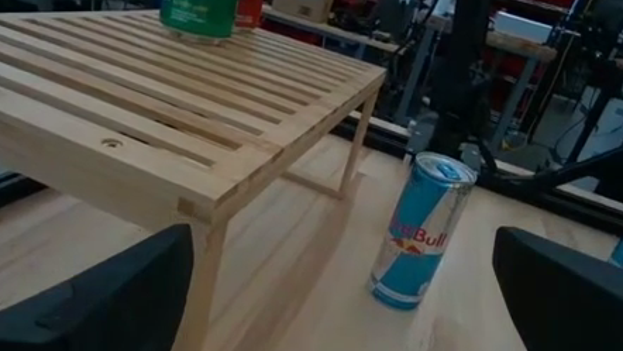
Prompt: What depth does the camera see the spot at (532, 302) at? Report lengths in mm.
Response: 93 millimetres

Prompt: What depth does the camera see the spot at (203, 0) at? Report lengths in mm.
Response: 389 millimetres

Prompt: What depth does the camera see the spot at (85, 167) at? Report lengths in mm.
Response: 190 millimetres

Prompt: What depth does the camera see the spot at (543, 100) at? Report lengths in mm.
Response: 3605 millimetres

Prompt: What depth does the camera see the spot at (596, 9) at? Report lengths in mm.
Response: 3567 millimetres

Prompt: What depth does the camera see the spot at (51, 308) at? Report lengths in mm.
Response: 64 millimetres

